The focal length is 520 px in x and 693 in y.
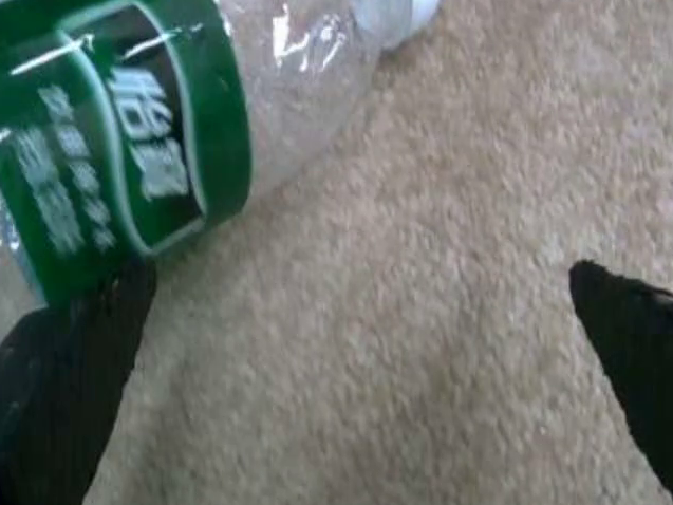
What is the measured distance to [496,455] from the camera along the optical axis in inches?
5.71

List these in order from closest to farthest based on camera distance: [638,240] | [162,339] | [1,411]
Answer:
1. [1,411]
2. [162,339]
3. [638,240]

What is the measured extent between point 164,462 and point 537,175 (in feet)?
0.466

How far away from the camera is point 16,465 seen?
2.69 inches

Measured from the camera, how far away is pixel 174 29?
0.370 feet

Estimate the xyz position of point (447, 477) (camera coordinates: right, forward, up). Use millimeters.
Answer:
(31, 142, -47)

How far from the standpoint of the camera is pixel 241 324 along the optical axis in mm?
154

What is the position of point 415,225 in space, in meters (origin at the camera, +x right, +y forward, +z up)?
(0.026, 0.173, 0.007)

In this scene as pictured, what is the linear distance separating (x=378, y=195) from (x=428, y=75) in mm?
48

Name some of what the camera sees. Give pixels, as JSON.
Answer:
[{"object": "clear plastic bottle", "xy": [92, 128]}]

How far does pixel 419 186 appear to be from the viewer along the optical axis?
179 mm

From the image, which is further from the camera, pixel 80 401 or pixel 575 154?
pixel 575 154

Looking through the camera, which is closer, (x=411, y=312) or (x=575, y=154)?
(x=411, y=312)

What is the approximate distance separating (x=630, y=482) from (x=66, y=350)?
0.480 ft

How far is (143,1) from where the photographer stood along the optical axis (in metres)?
0.111

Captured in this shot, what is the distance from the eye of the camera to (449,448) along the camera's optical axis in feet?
0.475

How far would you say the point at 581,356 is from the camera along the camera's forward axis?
6.25 inches
